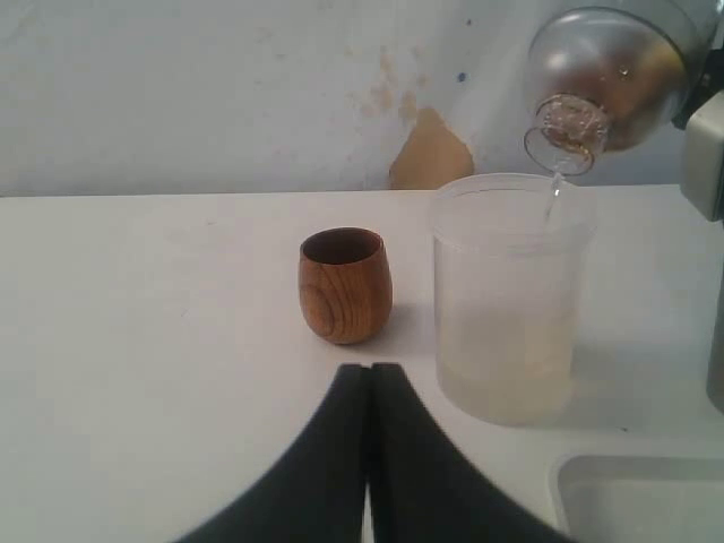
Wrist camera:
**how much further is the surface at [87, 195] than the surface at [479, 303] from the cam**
45.1 centimetres.

